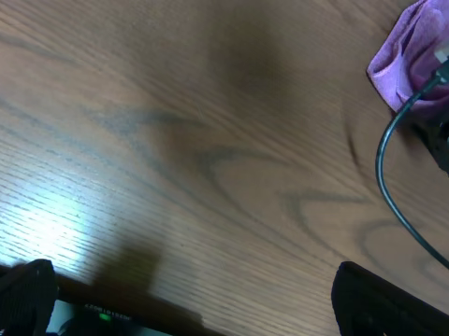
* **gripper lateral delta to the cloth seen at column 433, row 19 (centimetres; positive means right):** 28.7
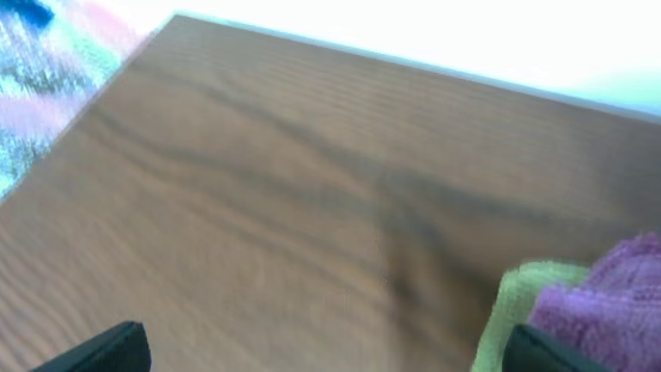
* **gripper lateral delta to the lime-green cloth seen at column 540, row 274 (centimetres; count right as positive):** 9.3
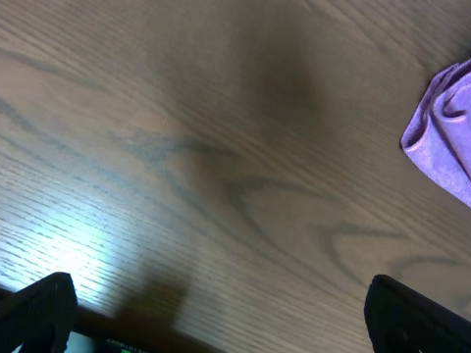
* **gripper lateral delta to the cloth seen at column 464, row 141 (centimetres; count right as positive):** 28.2
